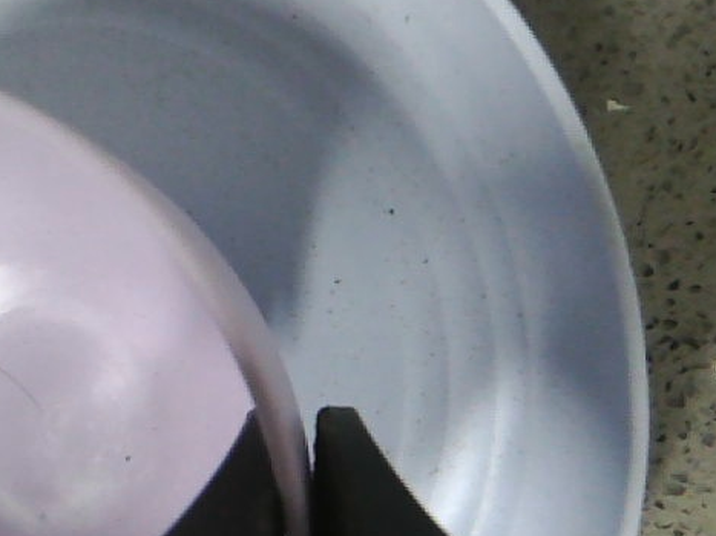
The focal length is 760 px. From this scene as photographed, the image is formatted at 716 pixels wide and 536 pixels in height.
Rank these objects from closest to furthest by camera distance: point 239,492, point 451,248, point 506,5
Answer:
point 239,492 < point 506,5 < point 451,248

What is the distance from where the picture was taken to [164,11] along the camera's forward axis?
0.482ft

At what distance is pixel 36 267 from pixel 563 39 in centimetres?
11.0

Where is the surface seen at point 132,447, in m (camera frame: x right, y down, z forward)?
(-0.045, 0.036, 0.150)

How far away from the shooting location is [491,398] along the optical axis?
13.9cm

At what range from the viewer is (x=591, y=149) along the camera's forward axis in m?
0.118

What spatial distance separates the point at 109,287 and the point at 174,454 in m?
0.035

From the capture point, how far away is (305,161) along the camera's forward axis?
0.147 m

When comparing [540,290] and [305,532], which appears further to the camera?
[540,290]

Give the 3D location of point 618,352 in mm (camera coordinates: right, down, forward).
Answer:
(40, 13, 120)

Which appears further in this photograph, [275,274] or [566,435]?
[275,274]

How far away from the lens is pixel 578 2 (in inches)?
5.67

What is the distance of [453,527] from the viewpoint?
0.144 metres

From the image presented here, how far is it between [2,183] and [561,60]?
105mm

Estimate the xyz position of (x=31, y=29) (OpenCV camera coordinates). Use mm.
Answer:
(-67, -49, 153)

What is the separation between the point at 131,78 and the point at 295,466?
9.1 centimetres

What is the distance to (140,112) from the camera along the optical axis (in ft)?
0.496

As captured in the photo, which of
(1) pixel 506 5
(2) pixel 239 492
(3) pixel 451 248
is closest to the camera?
(2) pixel 239 492

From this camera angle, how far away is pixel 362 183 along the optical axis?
0.474 feet

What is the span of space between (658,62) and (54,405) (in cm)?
13.4

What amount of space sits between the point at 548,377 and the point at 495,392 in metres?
0.012

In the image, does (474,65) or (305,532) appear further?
(474,65)

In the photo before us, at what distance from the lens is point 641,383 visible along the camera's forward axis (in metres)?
0.119
